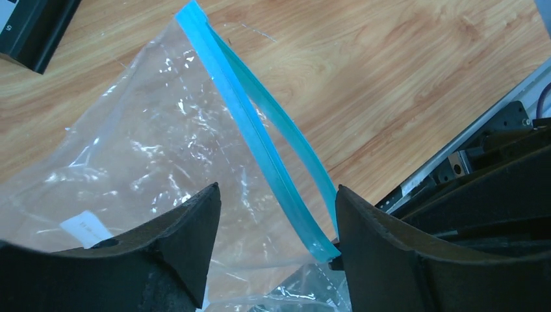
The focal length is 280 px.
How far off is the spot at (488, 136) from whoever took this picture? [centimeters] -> 37.5 centimeters.
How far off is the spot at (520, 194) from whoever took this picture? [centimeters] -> 9.9 centimeters.
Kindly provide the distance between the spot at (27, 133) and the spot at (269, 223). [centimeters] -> 22.6 centimeters.
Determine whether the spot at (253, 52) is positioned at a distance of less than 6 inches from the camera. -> No.
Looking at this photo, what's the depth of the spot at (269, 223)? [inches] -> 11.6 inches.
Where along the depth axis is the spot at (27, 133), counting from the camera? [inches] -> 9.0 inches.
